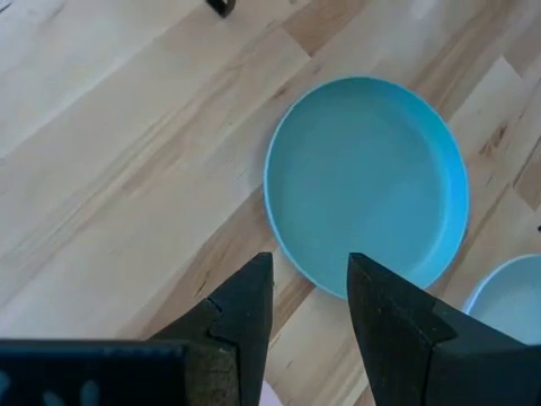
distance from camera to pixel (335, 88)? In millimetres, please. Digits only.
302
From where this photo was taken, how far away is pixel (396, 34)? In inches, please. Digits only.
13.6
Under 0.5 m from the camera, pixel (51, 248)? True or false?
True
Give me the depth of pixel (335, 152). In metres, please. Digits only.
0.310
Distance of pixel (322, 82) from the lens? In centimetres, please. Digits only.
31.8
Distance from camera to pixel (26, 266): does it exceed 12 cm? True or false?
True
